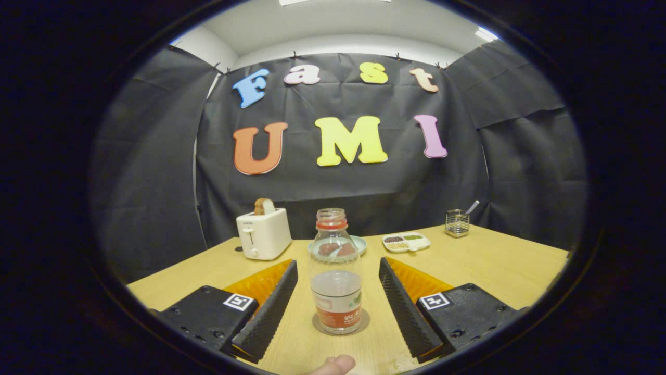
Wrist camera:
Q1. Estimate depth: point <222, 134>.
[a] 357.6 centimeters
[b] 164.2 centimeters
[c] 75.4 centimeters
A1. [c] 75.4 centimeters

Q2. is point <293, 205> further away than 100 centimeters from cam
[a] No
[b] Yes
A2. [a] No

Q3. How far does point <361, 71> lie from the point of view of this shot?
[a] 125.7 centimeters
[b] 52.7 centimeters
[c] 81.4 centimeters
[d] 194.1 centimeters
A3. [c] 81.4 centimeters

